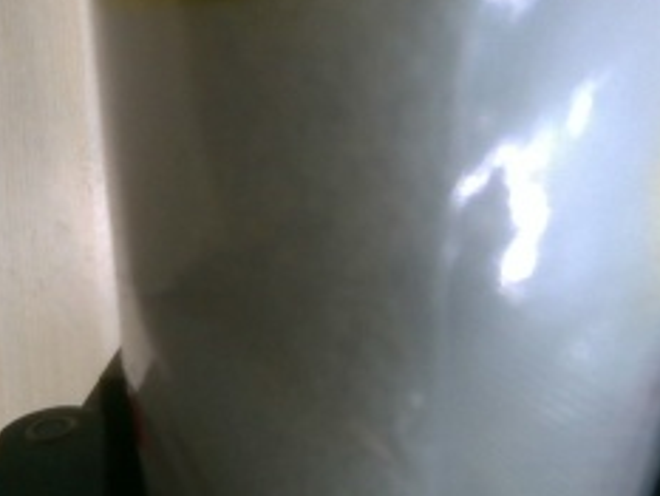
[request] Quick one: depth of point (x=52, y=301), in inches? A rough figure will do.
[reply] 8 inches.
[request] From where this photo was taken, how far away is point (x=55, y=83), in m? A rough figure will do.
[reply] 0.22 metres.
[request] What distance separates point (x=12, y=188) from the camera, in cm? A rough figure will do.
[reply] 19 centimetres.
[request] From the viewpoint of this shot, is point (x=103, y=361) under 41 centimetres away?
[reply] Yes.
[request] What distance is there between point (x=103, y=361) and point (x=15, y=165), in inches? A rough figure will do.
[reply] 3 inches.
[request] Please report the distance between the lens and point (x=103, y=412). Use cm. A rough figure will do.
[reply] 7 centimetres.
